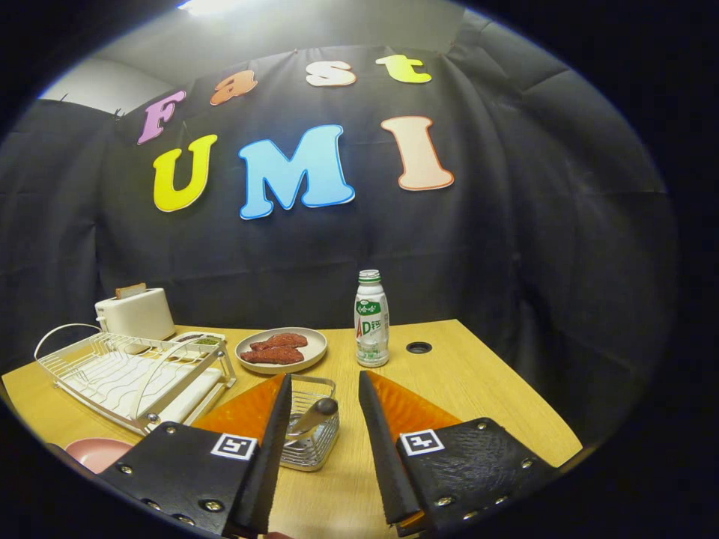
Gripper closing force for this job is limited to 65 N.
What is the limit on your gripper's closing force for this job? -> The gripper closing force is limited to 65 N.
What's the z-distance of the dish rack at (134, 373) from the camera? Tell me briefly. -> Around 29.0 cm.
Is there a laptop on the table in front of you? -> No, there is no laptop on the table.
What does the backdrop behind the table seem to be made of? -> Black fabric
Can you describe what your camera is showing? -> A two-fingered gripper faces a wooden table holding a toaster, a dish rack, a plate of reddish-brown food, a wire basket and a bottle, with colourful letters on a black curtain behind.
